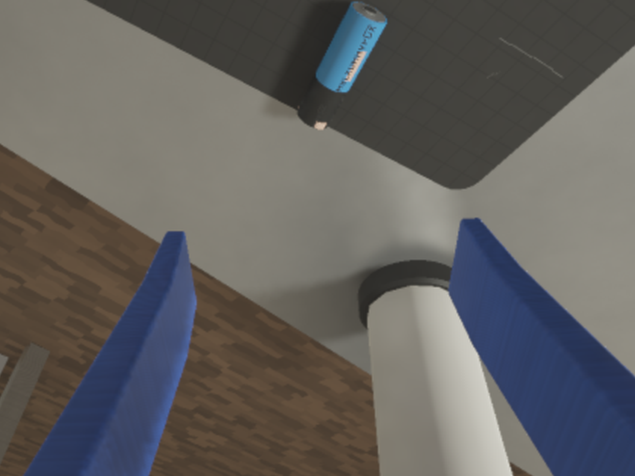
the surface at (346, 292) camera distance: 439mm
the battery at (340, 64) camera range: 263mm
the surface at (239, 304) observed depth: 1733mm
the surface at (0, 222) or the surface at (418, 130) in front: the surface at (418, 130)
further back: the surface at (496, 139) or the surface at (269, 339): the surface at (269, 339)
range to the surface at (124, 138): 321mm
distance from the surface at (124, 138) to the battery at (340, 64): 155mm
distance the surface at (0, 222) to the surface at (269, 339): 989mm
